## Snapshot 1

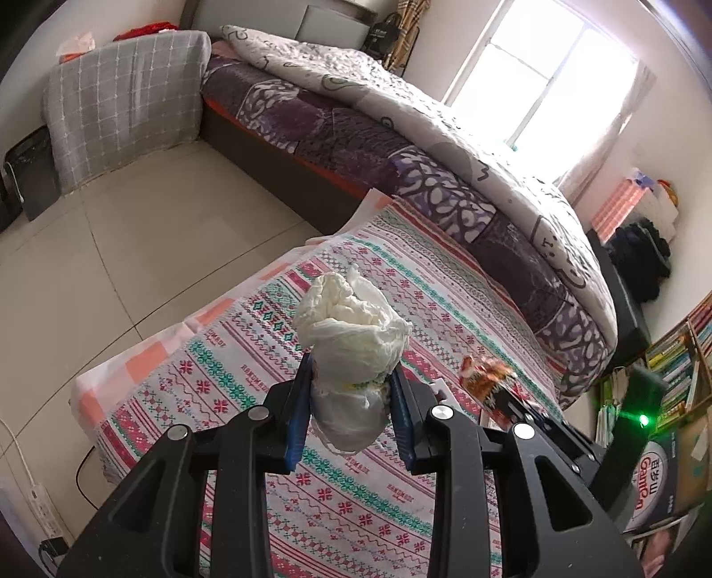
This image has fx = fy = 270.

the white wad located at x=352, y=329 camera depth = 90 millimetres.
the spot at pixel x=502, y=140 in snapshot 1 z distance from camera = 1967 millimetres.
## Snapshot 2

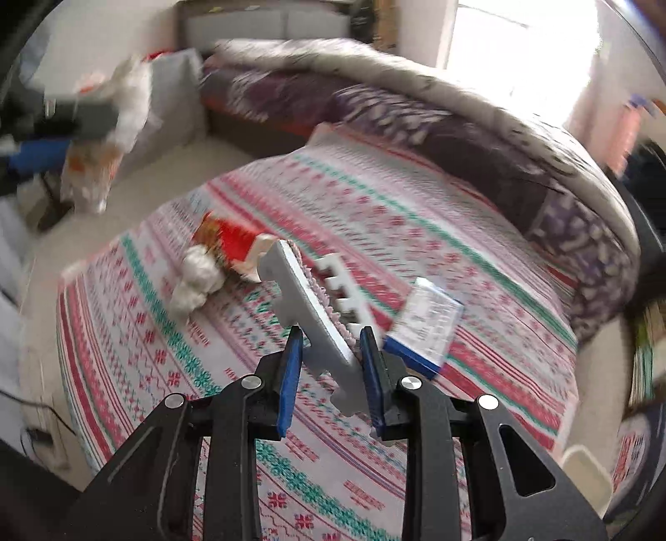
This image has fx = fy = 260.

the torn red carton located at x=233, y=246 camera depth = 263 millimetres.
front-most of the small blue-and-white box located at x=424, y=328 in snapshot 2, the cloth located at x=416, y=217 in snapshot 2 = The small blue-and-white box.
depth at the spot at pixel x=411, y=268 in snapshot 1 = 464 millimetres.
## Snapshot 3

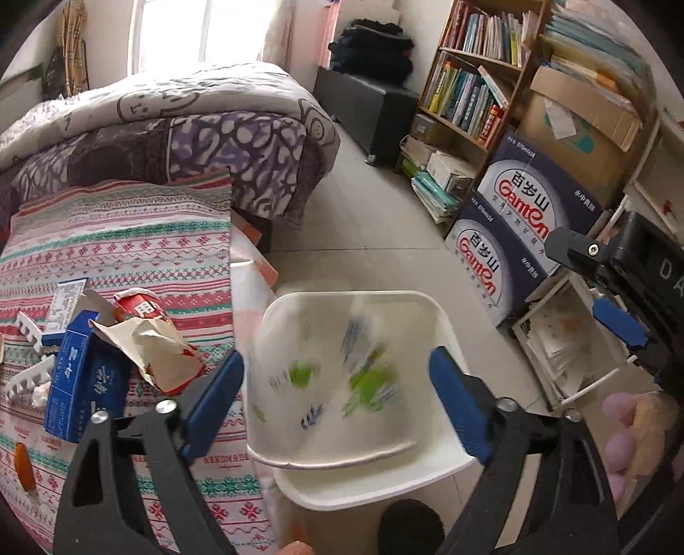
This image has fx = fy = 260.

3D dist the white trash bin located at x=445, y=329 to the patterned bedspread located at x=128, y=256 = 425 millimetres.
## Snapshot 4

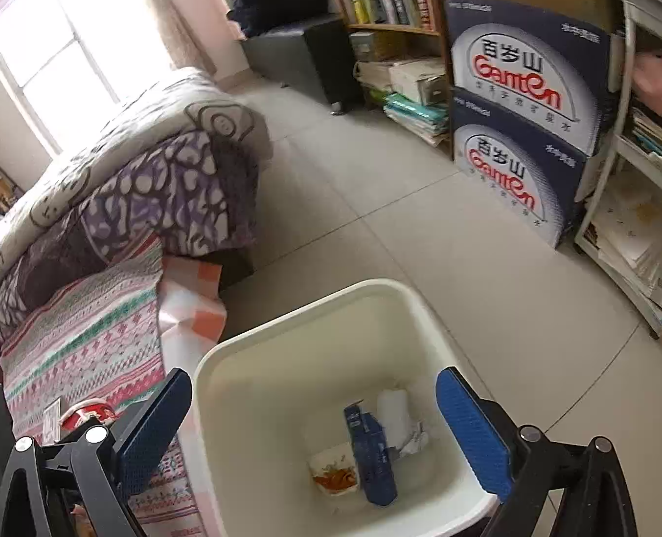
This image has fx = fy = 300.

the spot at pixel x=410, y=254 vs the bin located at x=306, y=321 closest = The bin located at x=306, y=321.
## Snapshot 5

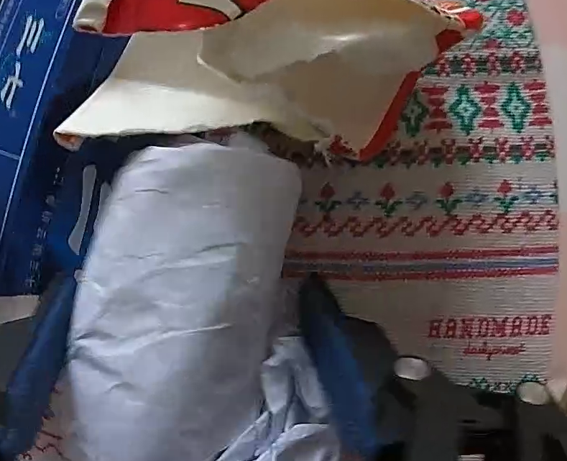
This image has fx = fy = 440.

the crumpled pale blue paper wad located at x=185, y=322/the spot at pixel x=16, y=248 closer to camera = The crumpled pale blue paper wad located at x=185, y=322.
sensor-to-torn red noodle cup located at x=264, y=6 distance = 82 millimetres.
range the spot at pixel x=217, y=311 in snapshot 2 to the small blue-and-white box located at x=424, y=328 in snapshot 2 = 219 millimetres.
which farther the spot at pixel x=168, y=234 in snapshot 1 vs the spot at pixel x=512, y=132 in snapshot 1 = The spot at pixel x=512, y=132 in snapshot 1.
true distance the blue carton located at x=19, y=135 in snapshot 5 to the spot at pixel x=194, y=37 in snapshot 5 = 59 millimetres.
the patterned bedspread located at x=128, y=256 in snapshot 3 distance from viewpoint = 267 millimetres.
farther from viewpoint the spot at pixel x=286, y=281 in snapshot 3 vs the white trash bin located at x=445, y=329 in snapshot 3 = The spot at pixel x=286, y=281 in snapshot 3.
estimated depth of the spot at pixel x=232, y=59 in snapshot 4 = 1879 millimetres.
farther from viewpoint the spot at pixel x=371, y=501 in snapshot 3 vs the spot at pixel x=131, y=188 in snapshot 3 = The spot at pixel x=131, y=188 in snapshot 3.
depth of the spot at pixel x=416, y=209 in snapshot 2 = 369 millimetres.
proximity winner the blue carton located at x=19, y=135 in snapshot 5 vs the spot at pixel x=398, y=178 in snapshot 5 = The blue carton located at x=19, y=135 in snapshot 5.
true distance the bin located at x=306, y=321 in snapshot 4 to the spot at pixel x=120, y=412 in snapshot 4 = 240 millimetres.
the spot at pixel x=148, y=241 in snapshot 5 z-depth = 91 millimetres.
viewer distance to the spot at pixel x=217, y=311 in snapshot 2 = 260 millimetres.
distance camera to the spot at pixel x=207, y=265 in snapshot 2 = 241 millimetres.
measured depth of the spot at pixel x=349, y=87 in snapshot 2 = 573 millimetres.
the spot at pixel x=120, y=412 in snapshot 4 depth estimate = 246 millimetres.
